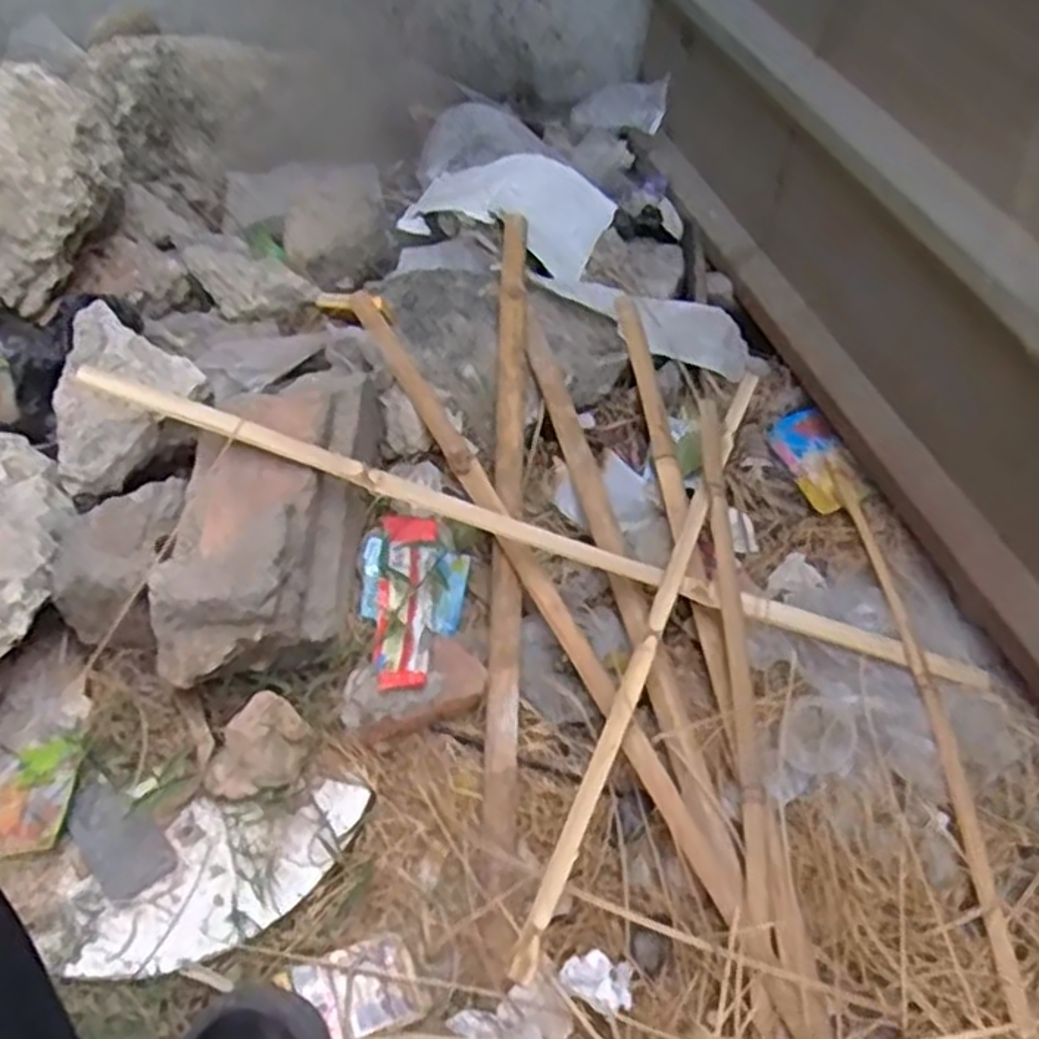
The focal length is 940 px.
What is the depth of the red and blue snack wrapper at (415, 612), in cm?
95.3
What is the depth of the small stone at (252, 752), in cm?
85.0
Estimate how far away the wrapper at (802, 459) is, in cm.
113.3
